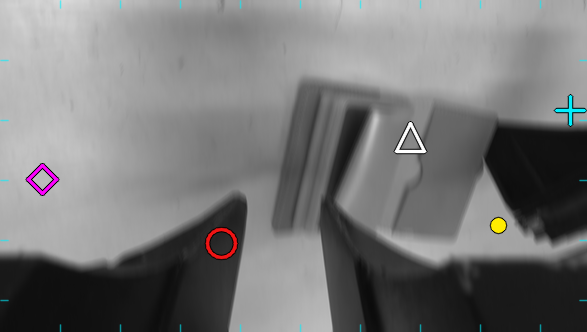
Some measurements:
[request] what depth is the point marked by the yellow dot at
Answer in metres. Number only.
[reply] 0.333
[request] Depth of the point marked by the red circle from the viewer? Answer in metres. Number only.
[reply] 0.100
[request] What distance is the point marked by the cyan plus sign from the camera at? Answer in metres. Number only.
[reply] 0.297
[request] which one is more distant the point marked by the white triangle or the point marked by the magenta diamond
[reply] point marked by the white triangle
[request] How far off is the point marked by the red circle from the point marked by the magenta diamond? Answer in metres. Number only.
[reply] 0.107
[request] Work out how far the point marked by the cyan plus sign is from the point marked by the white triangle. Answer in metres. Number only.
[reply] 0.220
